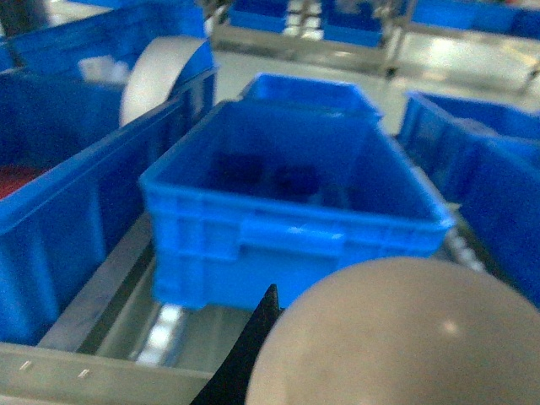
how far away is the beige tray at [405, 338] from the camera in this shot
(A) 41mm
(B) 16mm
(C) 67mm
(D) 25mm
(C)

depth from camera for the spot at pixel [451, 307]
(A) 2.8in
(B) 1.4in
(A)

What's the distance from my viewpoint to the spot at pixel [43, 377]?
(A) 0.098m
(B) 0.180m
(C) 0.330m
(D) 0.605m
(C)

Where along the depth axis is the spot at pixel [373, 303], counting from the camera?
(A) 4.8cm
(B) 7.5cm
(B)

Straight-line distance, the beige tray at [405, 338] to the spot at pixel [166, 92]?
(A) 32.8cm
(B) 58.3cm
(B)

